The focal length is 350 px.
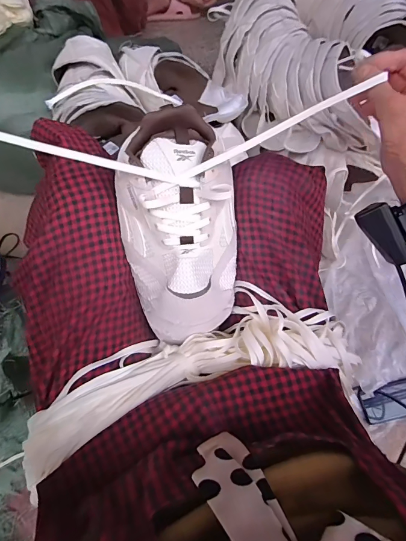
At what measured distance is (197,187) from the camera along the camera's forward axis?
0.377 meters

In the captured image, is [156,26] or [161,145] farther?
[156,26]

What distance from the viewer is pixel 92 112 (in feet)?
1.838

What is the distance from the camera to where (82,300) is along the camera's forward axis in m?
0.379

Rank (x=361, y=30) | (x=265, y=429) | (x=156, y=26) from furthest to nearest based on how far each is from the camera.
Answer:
1. (x=156, y=26)
2. (x=361, y=30)
3. (x=265, y=429)

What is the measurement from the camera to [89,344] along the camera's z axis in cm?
38.3

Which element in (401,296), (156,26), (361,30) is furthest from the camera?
(156,26)

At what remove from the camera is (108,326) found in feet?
1.288

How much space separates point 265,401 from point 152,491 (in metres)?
0.144

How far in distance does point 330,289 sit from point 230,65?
551 millimetres

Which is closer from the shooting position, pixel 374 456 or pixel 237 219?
pixel 374 456

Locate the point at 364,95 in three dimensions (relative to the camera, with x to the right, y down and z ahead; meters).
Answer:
(0.163, -0.177, 0.349)

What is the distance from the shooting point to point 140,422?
13.05 inches

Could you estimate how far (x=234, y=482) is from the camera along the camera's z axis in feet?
0.752

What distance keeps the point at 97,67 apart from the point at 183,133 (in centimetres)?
37.7

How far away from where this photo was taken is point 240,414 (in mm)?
328

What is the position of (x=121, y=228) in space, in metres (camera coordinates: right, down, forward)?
(-0.098, -0.050, 0.414)

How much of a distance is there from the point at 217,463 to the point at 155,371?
15.5cm

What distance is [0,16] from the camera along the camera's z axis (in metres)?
0.827

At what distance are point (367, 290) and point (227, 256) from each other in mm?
581

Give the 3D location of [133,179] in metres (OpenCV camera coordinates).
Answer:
(-0.074, -0.097, 0.370)

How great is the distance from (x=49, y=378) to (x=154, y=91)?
537 mm

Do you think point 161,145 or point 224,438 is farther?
point 161,145
